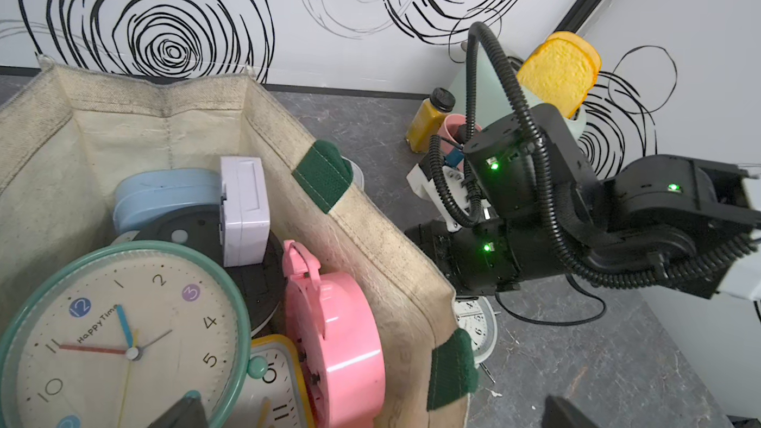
Input: Does the pink alarm clock at (332, 327) lie on the left-hand or right-hand side of the gripper?
Output: left
Input: to reach the canvas bag at (13, 209) do the jaws go right?
Output: no
Input: Along the approach axis, how far is the canvas bag at (13, 209) ahead of the jaws? (in cm)
Output: 11
Input: Going 5 cm along the direction the fingers point: short of the pink alarm clock at (332, 327) still?
Output: yes
